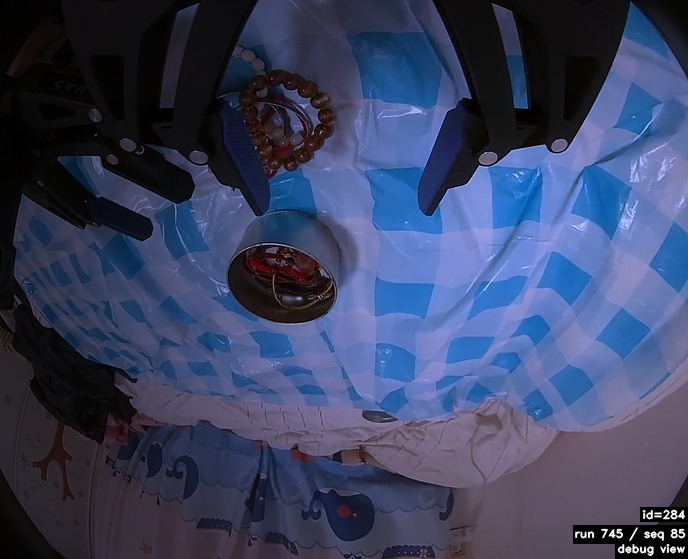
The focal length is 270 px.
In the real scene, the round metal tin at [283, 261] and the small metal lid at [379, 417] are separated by 54.5 cm, point to point.
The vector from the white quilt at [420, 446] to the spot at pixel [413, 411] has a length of 44.7 cm.
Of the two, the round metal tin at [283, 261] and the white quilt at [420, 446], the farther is the white quilt.
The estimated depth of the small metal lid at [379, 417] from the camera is 61.1 cm.
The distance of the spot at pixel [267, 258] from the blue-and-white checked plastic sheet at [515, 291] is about 23.2 cm.
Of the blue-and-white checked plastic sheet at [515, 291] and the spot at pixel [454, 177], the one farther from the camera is the blue-and-white checked plastic sheet at [515, 291].
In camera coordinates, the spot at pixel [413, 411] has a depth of 40.4 cm.
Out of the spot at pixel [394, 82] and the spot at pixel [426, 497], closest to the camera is the spot at pixel [394, 82].
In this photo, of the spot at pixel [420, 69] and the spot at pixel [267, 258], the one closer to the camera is the spot at pixel [420, 69].
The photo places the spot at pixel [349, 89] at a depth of 13.8 cm.
